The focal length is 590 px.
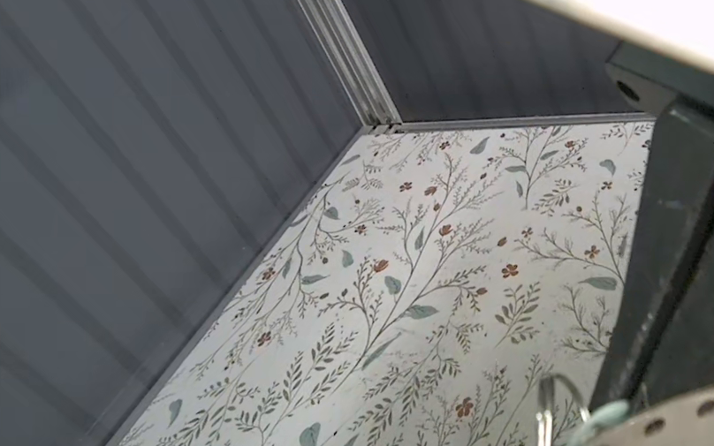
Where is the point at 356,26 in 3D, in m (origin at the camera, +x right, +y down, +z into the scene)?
(0.002, -0.258, 0.849)

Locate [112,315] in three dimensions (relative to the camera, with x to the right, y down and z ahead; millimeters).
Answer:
(-222, 78, 694)

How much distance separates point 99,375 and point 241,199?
0.214m

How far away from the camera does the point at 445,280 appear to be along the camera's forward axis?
1.924 ft

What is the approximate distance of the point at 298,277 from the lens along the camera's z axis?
27.76 inches

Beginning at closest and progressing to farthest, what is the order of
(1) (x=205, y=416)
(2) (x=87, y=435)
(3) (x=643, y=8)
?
(3) (x=643, y=8)
(1) (x=205, y=416)
(2) (x=87, y=435)

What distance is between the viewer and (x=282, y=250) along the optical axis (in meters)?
0.757

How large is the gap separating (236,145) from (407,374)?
1.208 feet

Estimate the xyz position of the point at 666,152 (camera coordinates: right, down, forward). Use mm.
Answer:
(66, -14, 116)

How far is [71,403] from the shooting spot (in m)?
0.674

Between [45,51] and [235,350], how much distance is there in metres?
0.308

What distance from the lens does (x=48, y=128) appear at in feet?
2.083

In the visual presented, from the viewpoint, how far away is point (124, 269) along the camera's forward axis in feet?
2.293

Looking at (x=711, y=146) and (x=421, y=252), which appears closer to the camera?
(x=711, y=146)

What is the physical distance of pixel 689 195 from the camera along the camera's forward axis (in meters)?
0.110

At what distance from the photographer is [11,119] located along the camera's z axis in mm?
616

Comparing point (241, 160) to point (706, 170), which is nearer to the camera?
point (706, 170)

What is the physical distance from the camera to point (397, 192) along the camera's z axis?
2.386 ft

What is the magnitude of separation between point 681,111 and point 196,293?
688 millimetres

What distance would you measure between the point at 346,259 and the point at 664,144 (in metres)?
0.576

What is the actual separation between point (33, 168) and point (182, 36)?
0.189 m

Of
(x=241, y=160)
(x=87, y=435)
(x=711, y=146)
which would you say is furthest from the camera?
(x=241, y=160)

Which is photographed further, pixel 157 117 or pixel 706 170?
pixel 157 117
